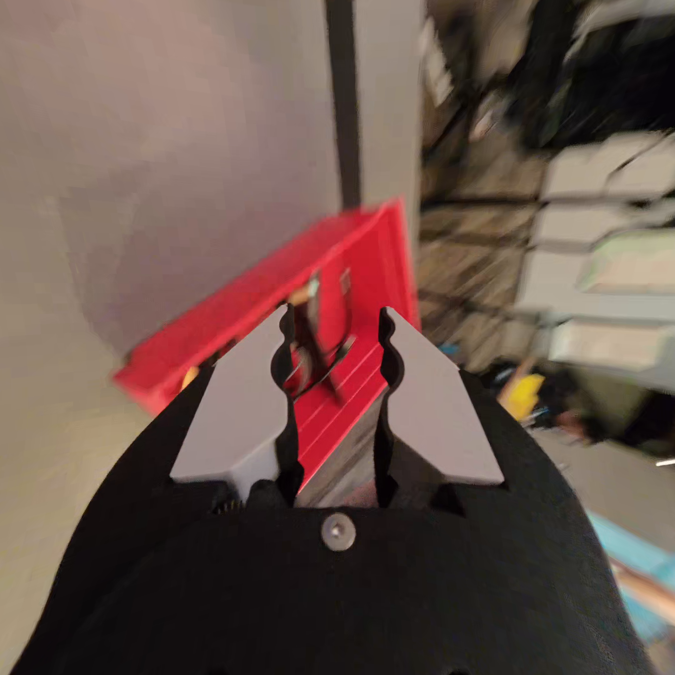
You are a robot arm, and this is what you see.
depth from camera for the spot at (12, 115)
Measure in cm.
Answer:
17
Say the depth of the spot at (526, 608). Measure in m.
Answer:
0.04
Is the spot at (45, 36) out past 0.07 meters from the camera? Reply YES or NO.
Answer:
YES
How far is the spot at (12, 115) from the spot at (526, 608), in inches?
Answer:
12
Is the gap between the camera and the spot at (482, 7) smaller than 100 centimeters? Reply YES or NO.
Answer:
NO
